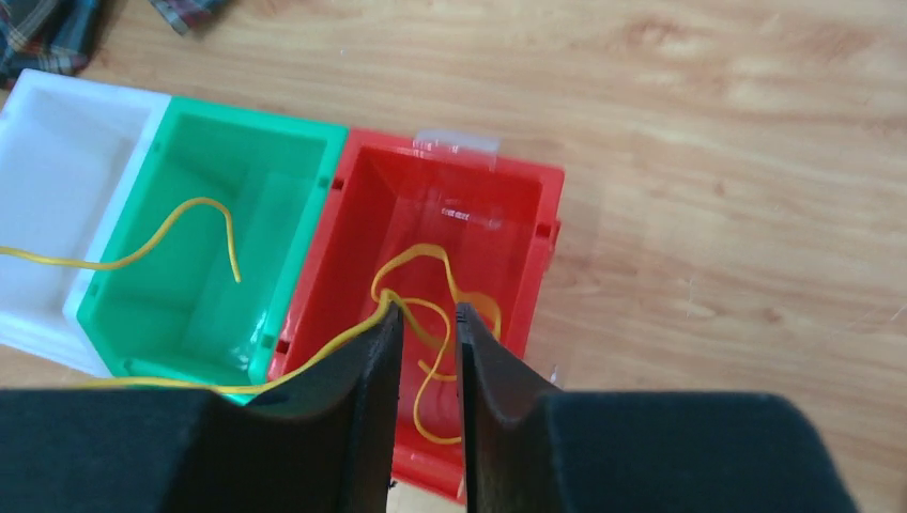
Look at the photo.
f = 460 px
Hooking the green plastic bin at pixel (x=178, y=323) and towing it leftward across the picture would take it which way, toward the centre or away from the centre? Answer in JSON.
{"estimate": "away from the centre"}

Moving the green plastic bin at pixel (x=178, y=323) which way, right or left, would make it less off-centre in the picture? Answer in JSON.
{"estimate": "right"}

